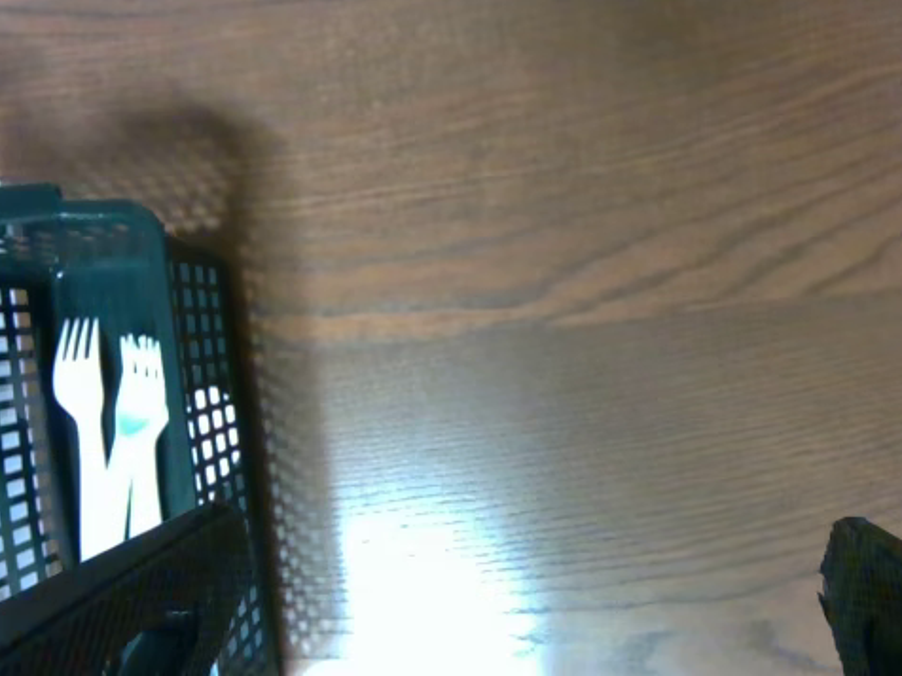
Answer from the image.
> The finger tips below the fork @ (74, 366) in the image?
Yes.
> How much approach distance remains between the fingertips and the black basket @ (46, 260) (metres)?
Approx. 0.233 metres.
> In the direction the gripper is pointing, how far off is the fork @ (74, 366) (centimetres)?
Approx. 22.4 centimetres.
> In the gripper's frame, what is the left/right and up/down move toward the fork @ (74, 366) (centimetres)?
25.3 centimetres to the left / 8.6 centimetres down.
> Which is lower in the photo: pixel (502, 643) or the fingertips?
Pixel (502, 643).
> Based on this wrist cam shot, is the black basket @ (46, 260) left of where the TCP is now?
Yes.
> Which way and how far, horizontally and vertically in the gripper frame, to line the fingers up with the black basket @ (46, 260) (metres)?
0.256 metres to the left / 0.027 metres down.
